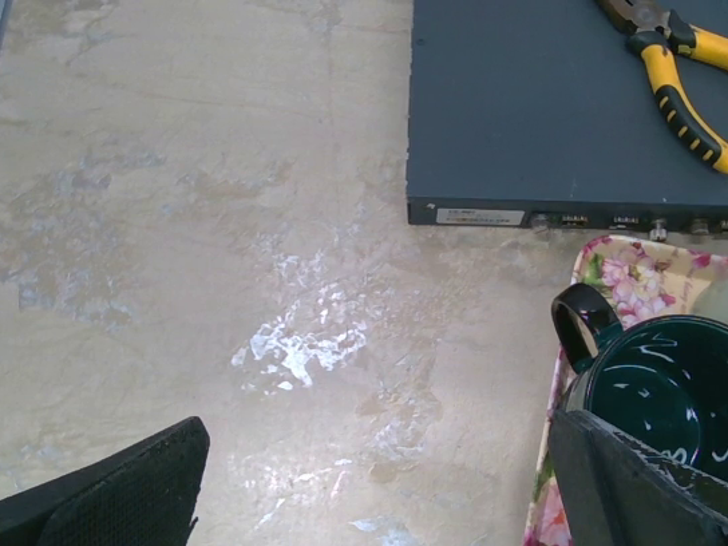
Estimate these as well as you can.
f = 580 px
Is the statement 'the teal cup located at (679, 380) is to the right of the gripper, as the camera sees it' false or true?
True.
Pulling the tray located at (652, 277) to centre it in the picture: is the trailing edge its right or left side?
Right.
